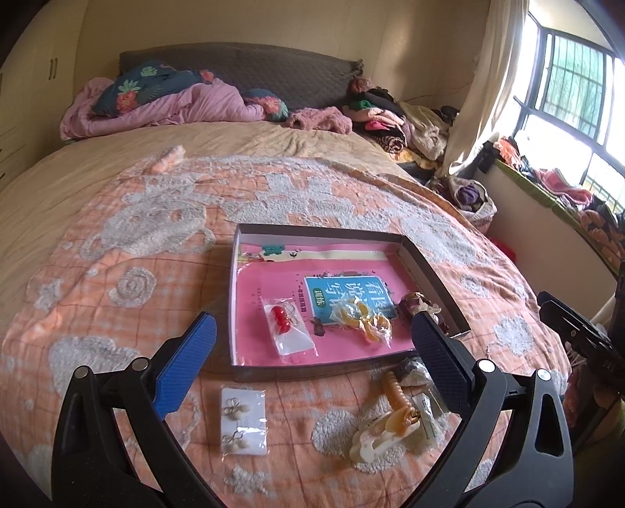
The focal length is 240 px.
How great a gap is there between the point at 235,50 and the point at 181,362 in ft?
7.032

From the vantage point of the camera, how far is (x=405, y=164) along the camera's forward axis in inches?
62.03

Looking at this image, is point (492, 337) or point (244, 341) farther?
point (492, 337)

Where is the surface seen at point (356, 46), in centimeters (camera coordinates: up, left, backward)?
(186.9, -41.5, -160.5)

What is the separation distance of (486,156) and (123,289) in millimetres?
2238

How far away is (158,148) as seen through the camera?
71.1cm

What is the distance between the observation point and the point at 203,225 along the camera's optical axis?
38.2cm

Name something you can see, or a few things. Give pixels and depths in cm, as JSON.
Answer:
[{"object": "tufted orange bedspread", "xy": [129, 281], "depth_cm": 25.4}, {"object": "earring card", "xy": [243, 420], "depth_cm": 16.3}, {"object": "shallow cardboard tray", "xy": [429, 269], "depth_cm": 36.2}]

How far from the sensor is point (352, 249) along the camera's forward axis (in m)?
0.408

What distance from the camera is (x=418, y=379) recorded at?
0.215 metres

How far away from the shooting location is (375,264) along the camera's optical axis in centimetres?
39.5

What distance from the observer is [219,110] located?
1.125m

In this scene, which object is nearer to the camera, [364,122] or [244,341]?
[244,341]

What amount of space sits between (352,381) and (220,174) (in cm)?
55.1

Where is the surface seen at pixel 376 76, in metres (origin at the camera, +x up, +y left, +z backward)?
(1.652, -0.623, -1.817)

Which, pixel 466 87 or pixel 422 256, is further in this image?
pixel 466 87

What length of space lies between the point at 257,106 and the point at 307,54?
88.5 cm

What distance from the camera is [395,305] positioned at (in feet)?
1.069
